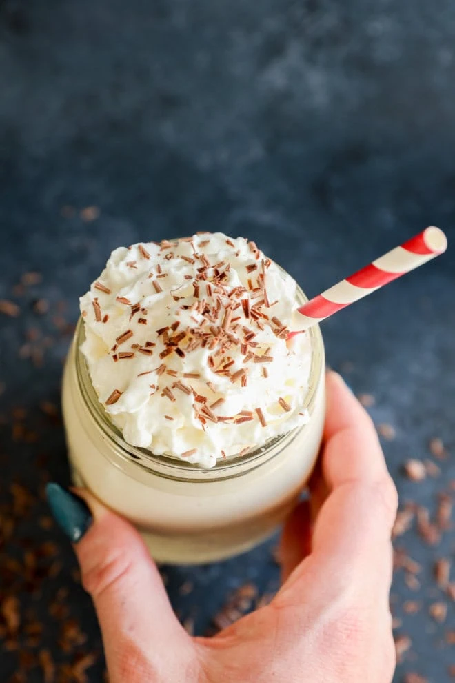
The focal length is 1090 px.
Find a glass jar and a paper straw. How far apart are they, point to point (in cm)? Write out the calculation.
Glass jar: at (187, 488), depth ≈ 32.6 cm
Paper straw: at (374, 275), depth ≈ 29.5 cm
Gap in the image plane ≈ 8.1 cm
Depth gap = 32.6 - 29.5 = 3.1 cm
Distance = √(gap in the image plane² + depth gap²) = √(8.1² + 3.1²) = 8.7 cm
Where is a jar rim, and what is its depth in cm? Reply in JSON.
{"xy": [168, 461], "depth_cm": 31.4}
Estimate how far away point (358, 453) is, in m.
0.378
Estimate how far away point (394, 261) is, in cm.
28.8
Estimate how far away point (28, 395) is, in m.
0.455
